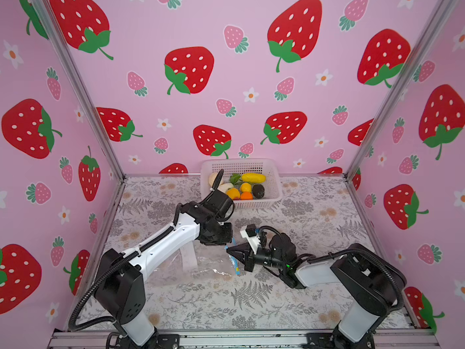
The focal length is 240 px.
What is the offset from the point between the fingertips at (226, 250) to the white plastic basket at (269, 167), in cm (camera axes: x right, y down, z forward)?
21.0, -32.8, 31.5
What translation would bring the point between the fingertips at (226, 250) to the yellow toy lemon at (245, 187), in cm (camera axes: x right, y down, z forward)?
9.5, -22.9, 29.5
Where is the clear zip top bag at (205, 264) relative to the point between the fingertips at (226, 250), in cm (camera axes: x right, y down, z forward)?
-8.1, 7.7, 10.3
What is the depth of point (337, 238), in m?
1.01
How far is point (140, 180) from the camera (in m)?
1.22
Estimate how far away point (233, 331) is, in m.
0.79
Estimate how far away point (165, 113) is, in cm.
100.8
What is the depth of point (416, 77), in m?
0.85
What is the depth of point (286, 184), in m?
1.21
